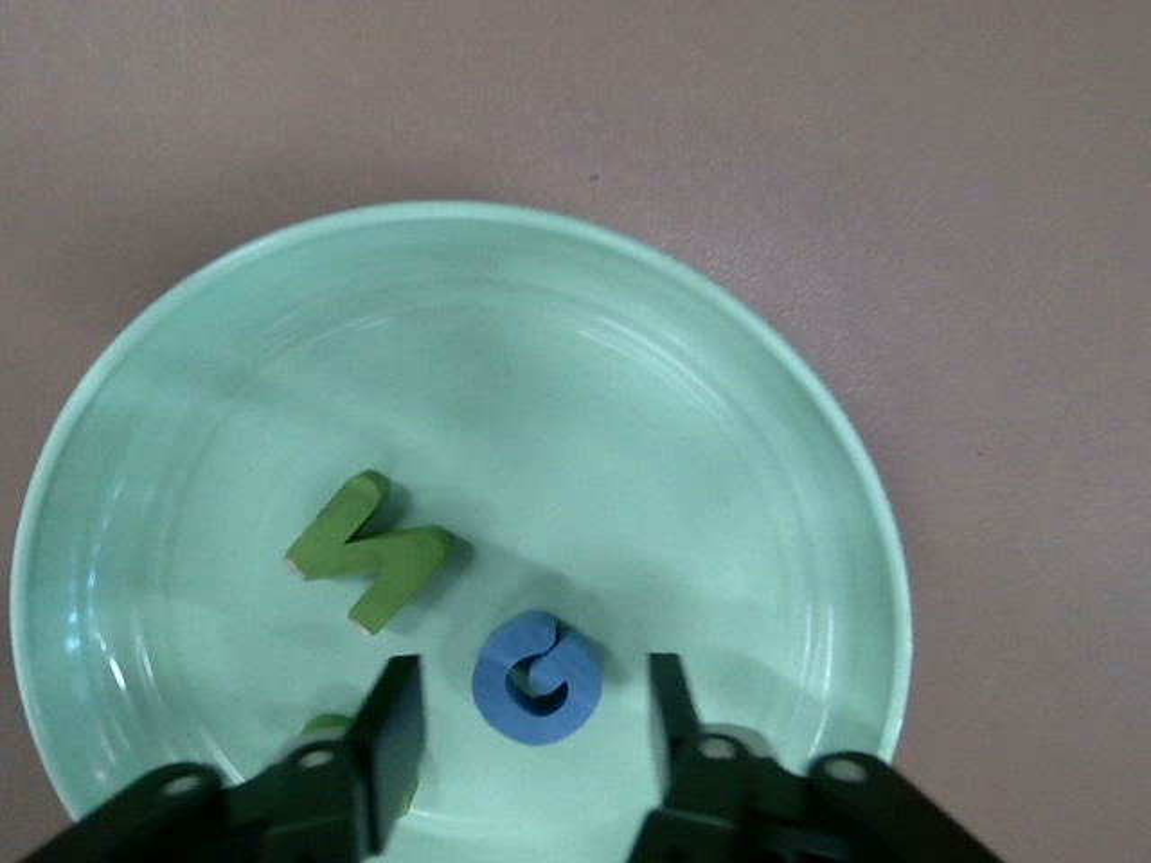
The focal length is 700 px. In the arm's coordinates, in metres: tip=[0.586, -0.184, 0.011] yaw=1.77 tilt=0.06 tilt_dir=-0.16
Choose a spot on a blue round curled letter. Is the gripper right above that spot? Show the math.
Blue round curled letter: at (536, 678)
Spot straight below the gripper: (535, 675)
Error right in the image ≈ 0.000 m
Error up in the image ≈ -0.001 m
Image right, in the arm's axes = (cos(yaw), sin(yaw)) = (cos(1.77), sin(1.77)) = (-0.198, 0.980)
Image up, in the arm's axes = (-sin(yaw), cos(yaw)) = (-0.980, -0.198)
Move = error right × image right + error up × image up = 0.000 × (-0.198, 0.980) + (-0.001) × (-0.980, -0.198) = (0.001, 0.000) m
Target = tip + move = (0.586, -0.184) + (0.001, 0.000) = (0.587, -0.184) m
Distance to move = √(0.001² + 0.000²) = 0.001 m
Lined up (within 0.02 m)? 0.001 < 0.02, so yes
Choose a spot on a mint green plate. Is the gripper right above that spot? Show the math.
Mint green plate: at (650, 477)
Spot straight below the gripper: (535, 675)
Error right in the image ≈ 0.028 m
Error up in the image ≈ 0.047 m
Image right, in the arm's axes = (cos(yaw), sin(yaw)) = (cos(1.77), sin(1.77)) = (-0.198, 0.980)
Image up, in the arm's axes = (-sin(yaw), cos(yaw)) = (-0.980, -0.198)
Move = error right × image right + error up × image up = 0.028 × (-0.198, 0.980) + 0.047 × (-0.980, -0.198) = (-0.052, 0.018) m
Target = tip + move = (0.586, -0.184) + (-0.052, 0.018) = (0.534, -0.166) m
Distance to move = √((-0.052)² + 0.018²) = 0.055 m
Lined up (within 0.02 m)? 0.055 ≥ 0.02, so no
